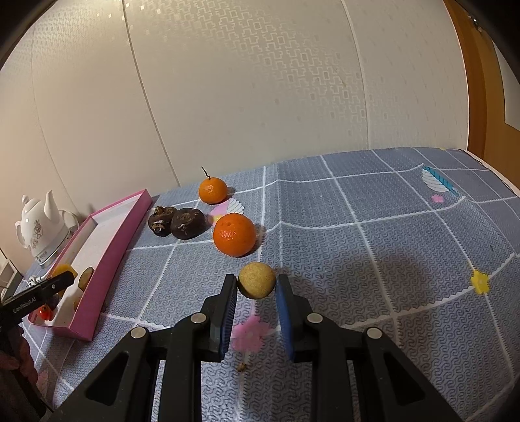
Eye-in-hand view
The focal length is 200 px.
For a two-finger grasp, how wide is the small round yellow fruit at (257, 279)? Tell me briefly.
Answer:
About 2.2 centimeters across.
What's the as-the-crow-flies distance from the small round yellow fruit at (257, 279) to the blue checked cloth at (361, 239)? Tell me briefly.
Answer:
Around 10.9 centimeters.
Please identify which of the small round yellow fruit at (257, 279) and the blue checked cloth is nearest the camera. Tell me briefly.
Answer:
the small round yellow fruit
